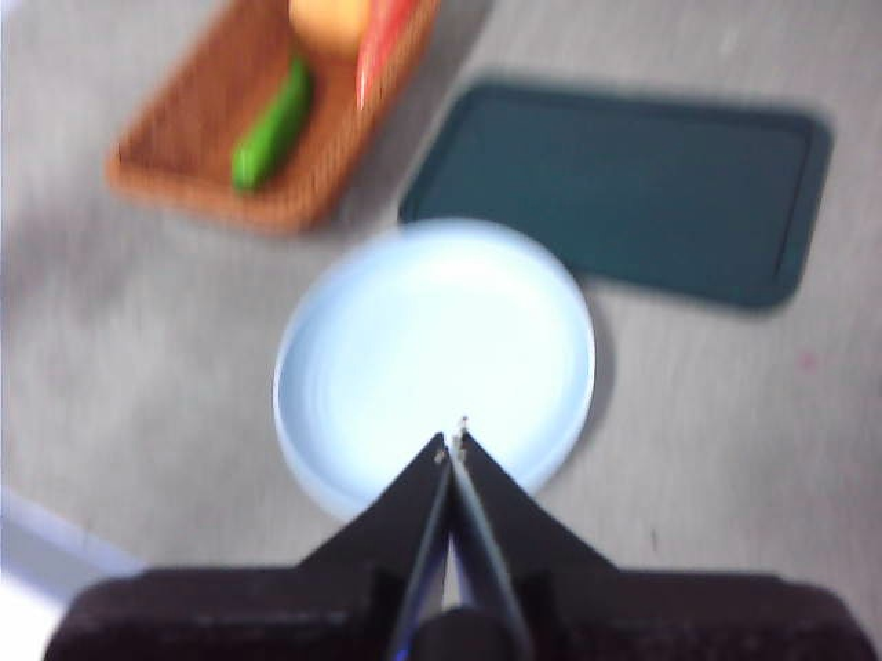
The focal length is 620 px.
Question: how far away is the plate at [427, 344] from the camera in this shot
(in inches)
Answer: 16.1in

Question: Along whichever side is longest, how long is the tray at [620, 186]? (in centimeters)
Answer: 26.7cm

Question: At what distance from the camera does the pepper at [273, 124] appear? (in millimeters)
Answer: 483mm

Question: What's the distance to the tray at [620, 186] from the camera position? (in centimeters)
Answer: 42.7cm

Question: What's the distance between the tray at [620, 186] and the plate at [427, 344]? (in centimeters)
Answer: 17.2cm

